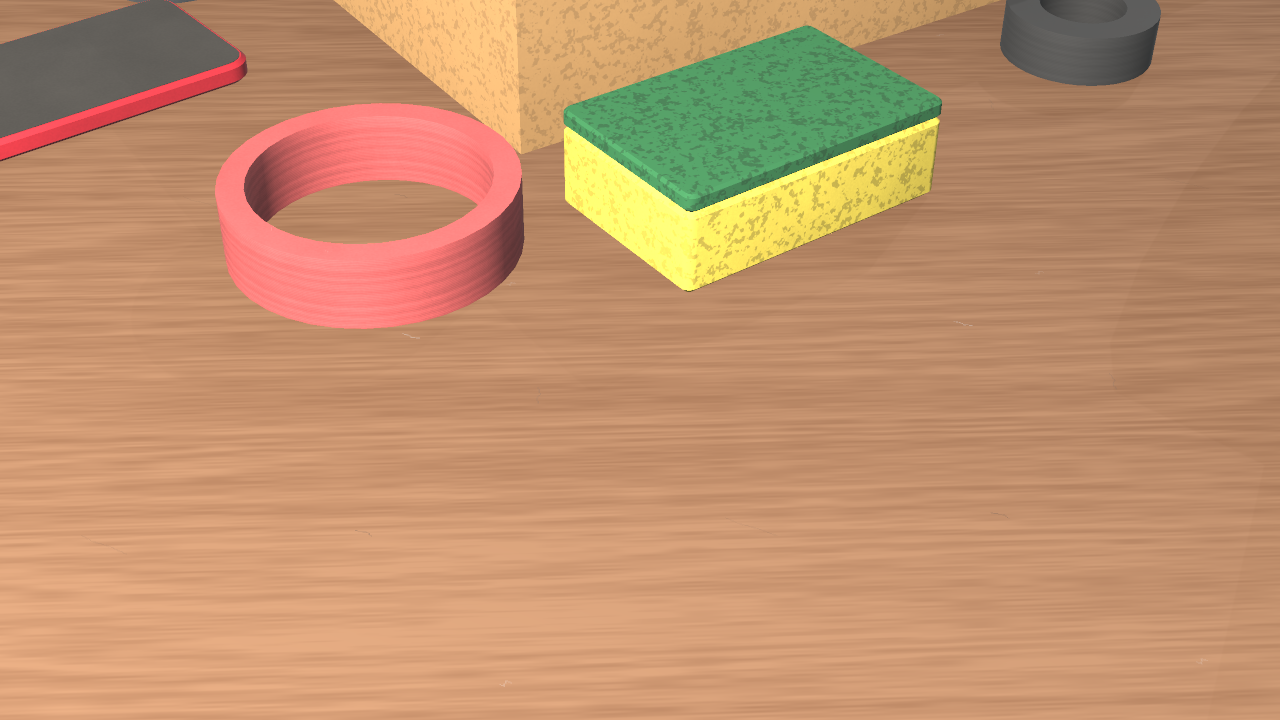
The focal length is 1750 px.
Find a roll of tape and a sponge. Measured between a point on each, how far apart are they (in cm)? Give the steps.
Roll of tape: pixel (372, 270), depth ≈ 50.1 cm
Sponge: pixel (749, 154), depth ≈ 52.6 cm
Offset across the image ≈ 11.5 cm
Depth offset = 52.6 - 50.1 = 2.5 cm
Straight-line distance = sqrt(offset across the image^2 + depth offset^2) = sqrt(11.5^2 + 2.5^2) = 11.8 cm
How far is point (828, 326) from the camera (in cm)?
51.6
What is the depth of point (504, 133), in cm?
60.0
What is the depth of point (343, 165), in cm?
57.4
